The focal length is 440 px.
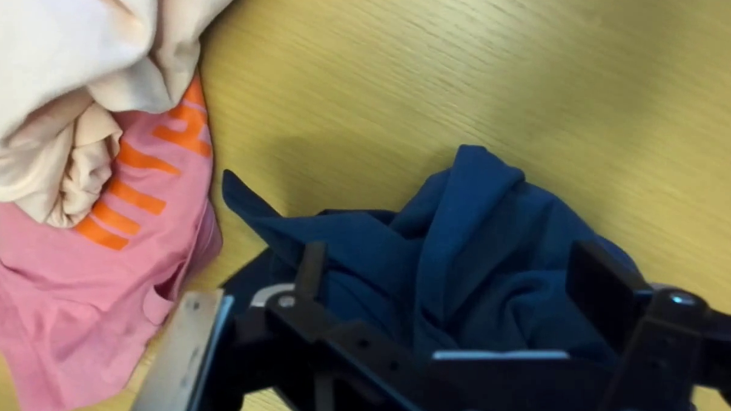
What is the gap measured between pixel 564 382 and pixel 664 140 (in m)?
0.227

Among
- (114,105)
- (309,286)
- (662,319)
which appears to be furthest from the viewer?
(114,105)

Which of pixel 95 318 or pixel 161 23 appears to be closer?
pixel 161 23

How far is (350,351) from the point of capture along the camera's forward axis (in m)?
0.090

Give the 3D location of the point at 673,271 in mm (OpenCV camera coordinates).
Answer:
(183, 39, 261)

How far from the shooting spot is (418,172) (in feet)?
0.874

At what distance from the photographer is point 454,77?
10.23 inches

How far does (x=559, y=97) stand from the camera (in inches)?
10.12

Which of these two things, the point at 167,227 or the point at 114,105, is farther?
the point at 167,227

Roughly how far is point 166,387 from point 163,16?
207 mm

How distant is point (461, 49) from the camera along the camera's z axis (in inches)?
10.16

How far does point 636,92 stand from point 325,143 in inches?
7.19

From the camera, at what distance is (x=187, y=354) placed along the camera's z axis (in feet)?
0.311

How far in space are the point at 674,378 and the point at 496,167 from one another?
15.9cm

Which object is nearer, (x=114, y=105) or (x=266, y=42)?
(x=114, y=105)

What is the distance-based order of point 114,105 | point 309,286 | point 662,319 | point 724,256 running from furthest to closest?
point 724,256 → point 114,105 → point 309,286 → point 662,319

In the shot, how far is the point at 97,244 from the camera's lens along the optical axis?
0.273 meters

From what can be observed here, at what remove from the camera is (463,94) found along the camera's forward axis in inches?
10.25

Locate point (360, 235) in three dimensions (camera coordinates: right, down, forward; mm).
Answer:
(-2, 15, 221)

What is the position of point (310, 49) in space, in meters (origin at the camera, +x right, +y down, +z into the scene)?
(-0.032, -0.092, 0.264)

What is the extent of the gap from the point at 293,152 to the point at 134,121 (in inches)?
3.56

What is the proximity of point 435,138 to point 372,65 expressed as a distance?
5.7cm

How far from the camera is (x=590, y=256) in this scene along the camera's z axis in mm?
141
